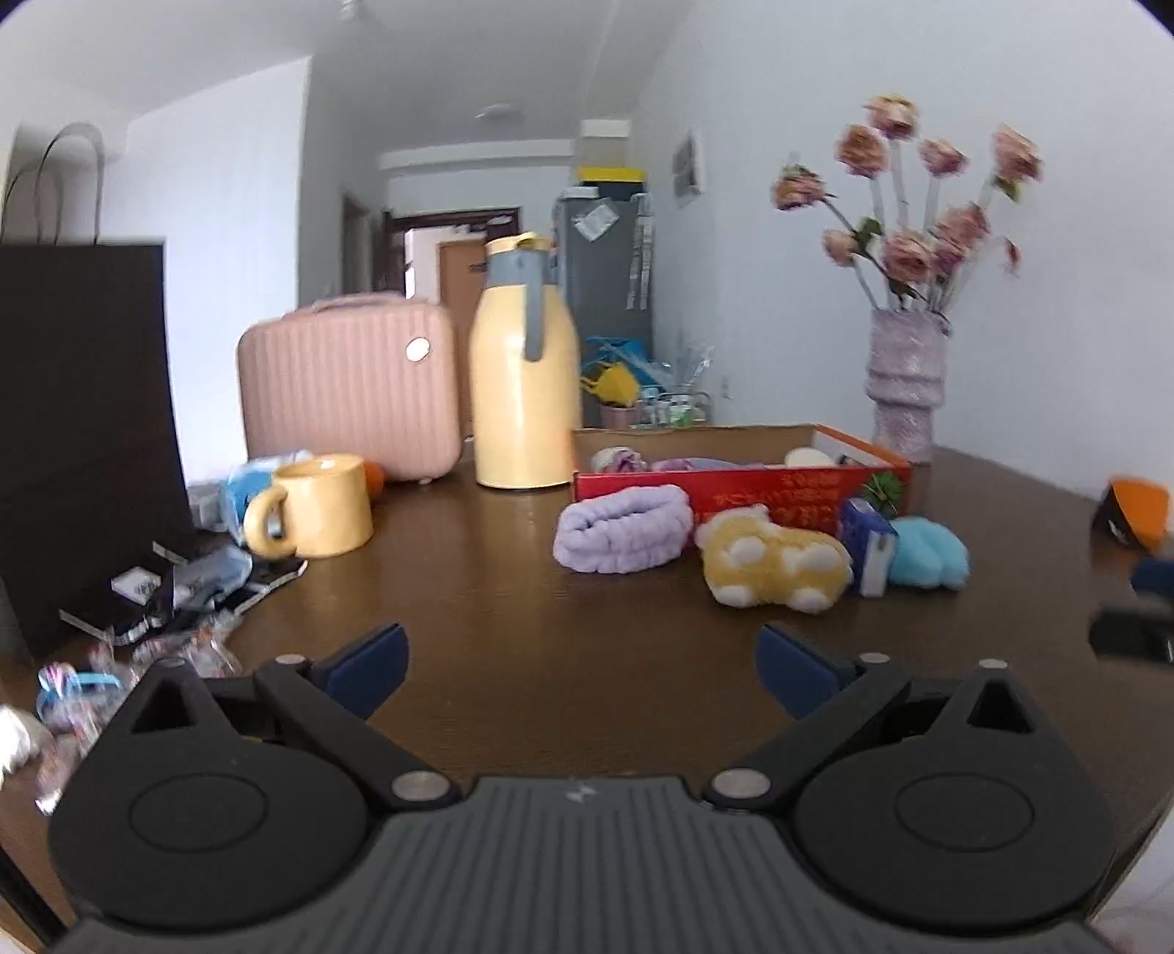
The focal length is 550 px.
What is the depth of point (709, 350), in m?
2.315
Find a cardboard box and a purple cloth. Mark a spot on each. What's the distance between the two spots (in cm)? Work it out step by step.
Cardboard box: pixel (805, 498), depth ≈ 46.1 cm
Purple cloth: pixel (637, 528), depth ≈ 40.1 cm
Difference in the image plane ≈ 15.9 cm
Depth difference = 46.1 - 40.1 = 6.0 cm
Distance = √(difference in the image plane² + depth difference²) = √(15.9² + 6.0²) = 17.0 cm
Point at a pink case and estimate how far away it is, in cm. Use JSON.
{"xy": [328, 376], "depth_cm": 63.3}
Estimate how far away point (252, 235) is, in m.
2.338
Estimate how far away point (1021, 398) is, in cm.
69.6
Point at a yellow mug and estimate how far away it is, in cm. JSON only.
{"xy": [323, 501], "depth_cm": 46.3}
